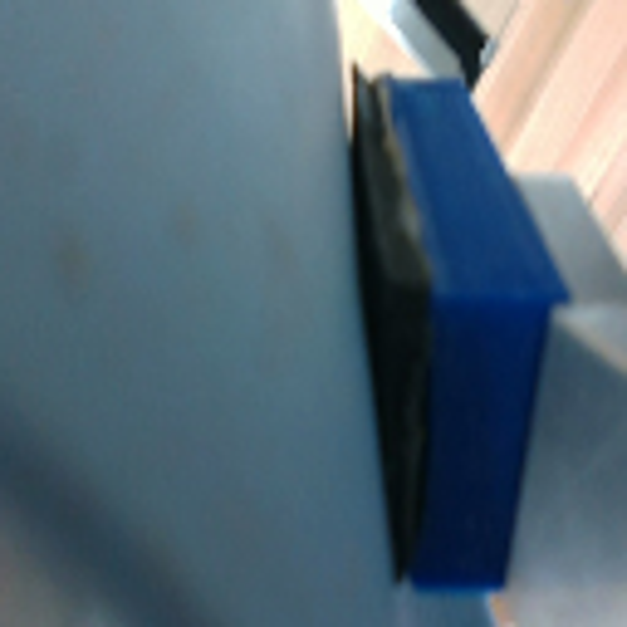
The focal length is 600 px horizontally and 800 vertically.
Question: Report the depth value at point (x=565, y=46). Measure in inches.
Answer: Looks like 40.8 in.

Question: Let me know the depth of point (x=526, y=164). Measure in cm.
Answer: 114.3 cm.

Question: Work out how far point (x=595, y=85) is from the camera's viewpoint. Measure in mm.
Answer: It's about 1033 mm away.

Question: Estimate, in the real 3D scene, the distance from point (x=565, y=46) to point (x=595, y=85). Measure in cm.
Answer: Somewhere around 7.0 cm.

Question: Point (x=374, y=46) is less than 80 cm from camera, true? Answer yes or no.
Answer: no

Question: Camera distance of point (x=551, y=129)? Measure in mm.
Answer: Point (x=551, y=129) sits about 1097 mm away.

